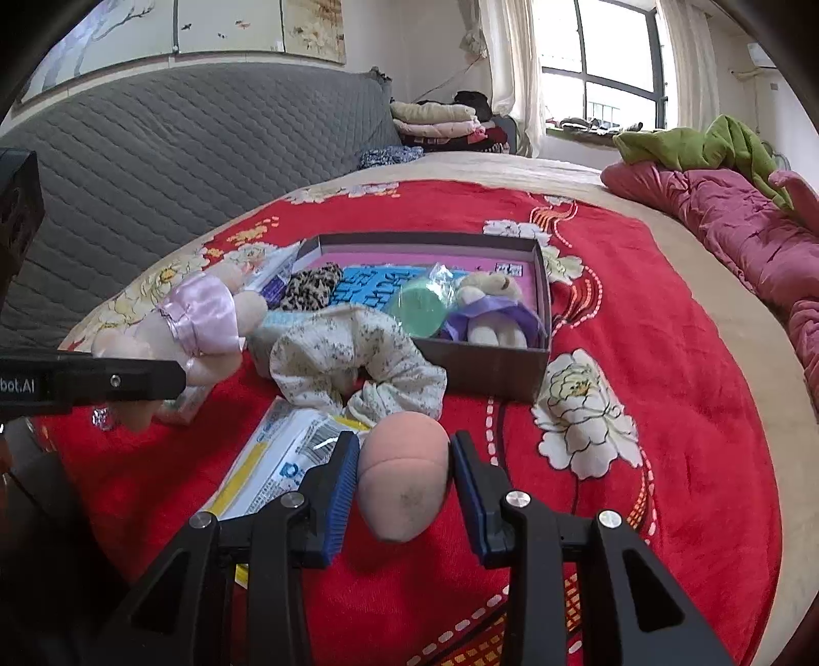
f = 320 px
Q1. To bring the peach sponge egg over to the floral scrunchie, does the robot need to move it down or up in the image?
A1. up

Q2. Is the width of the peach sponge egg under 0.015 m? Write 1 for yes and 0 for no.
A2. 0

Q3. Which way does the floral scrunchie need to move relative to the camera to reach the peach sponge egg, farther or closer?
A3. closer

